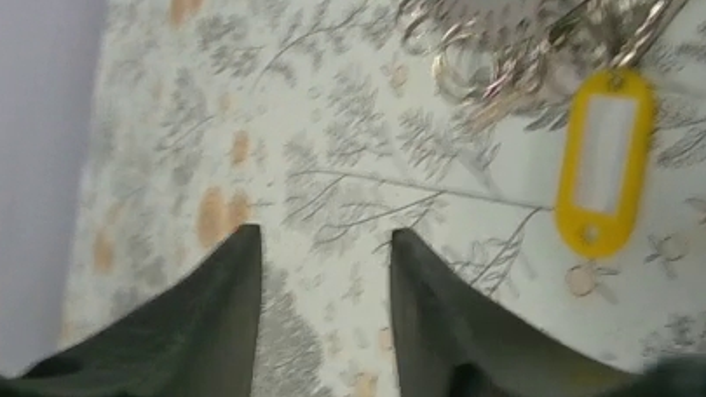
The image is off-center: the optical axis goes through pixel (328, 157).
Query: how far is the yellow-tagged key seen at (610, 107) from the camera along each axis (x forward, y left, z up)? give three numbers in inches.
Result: (6.8, -2.8, 0.5)
